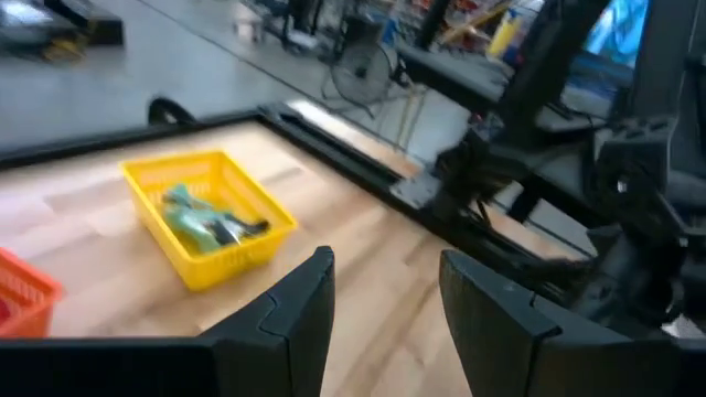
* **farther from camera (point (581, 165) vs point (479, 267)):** point (581, 165)
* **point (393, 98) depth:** 11.6 ft
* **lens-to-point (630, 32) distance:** 2.3 ft
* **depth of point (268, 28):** 14.1 ft
